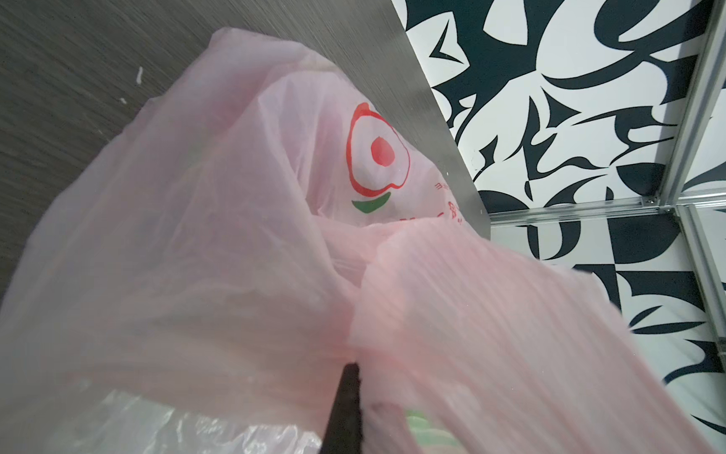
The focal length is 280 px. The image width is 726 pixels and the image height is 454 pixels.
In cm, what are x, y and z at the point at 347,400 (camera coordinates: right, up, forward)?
(-0.4, -4.4, 7.6)

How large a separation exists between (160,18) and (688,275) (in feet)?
3.639

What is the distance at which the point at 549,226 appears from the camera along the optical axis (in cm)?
91.6

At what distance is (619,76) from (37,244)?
2.648 ft

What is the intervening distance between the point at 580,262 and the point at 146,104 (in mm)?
1032

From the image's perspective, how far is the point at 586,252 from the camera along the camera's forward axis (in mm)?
843

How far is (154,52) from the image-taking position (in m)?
0.162

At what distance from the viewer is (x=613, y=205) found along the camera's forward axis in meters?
0.845

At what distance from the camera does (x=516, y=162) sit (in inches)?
30.78

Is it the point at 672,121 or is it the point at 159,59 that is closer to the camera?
the point at 159,59

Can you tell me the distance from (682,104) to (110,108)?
2.923 ft

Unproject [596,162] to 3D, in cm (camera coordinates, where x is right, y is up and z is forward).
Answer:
(60.0, 15.5, 73.9)

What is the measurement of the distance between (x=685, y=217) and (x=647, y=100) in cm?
39.0

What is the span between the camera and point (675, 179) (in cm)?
70.9

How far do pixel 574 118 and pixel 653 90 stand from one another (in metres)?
0.126

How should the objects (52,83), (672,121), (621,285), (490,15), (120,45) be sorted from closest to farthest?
(52,83) → (120,45) → (490,15) → (672,121) → (621,285)

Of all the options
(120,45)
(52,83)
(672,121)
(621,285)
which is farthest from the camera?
(621,285)

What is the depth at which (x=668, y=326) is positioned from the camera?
697 mm

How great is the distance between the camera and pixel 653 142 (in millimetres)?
659

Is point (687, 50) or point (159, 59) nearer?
point (159, 59)

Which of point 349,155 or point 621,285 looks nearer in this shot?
point 349,155

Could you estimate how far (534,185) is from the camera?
0.849 meters

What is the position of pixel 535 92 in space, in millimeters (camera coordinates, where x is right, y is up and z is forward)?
(362, 264, 598)
